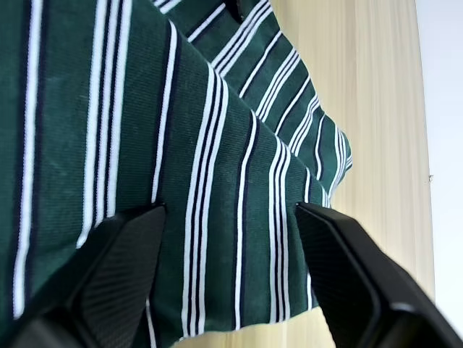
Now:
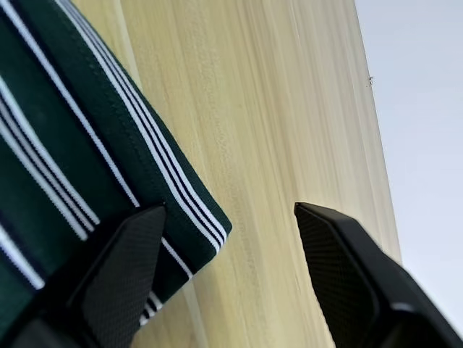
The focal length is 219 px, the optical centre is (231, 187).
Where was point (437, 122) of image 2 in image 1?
out of view
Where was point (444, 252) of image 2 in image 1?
out of view
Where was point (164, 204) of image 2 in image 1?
on the gripper
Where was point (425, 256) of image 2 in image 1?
out of view
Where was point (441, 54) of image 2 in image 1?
out of view
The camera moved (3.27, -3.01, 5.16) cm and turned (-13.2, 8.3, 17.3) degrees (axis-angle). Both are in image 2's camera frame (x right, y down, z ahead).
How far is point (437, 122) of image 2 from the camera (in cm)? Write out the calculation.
Same point in image 1: out of view, so can't triangulate
Depth: about 47.3 cm
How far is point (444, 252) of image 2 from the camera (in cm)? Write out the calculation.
Same point in image 1: out of view, so can't triangulate
Depth: about 50.9 cm
